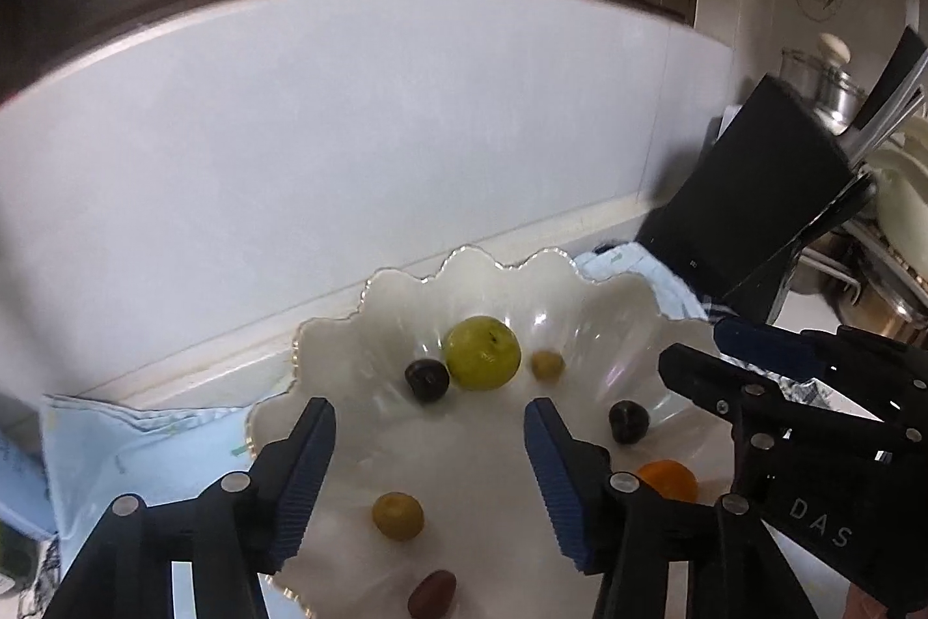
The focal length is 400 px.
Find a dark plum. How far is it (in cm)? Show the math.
Pixel: (427, 379)
Edges: (417, 359), (439, 400)
Apparent size = sqrt((439 - 417)**2 + (400 - 359)**2) = 47 px
True size ~ 3.0 cm
Depth = focal length * true size / apparent size = 400 * 3.0 / 47 = 25.5 cm
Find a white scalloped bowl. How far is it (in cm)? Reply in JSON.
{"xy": [329, 330], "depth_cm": 23.0}
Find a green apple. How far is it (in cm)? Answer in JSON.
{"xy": [481, 352], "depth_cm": 23.8}
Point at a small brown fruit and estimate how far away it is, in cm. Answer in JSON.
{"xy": [548, 365], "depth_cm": 26.3}
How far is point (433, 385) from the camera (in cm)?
24.6
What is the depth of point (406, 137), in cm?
22.0
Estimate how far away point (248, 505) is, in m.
0.068
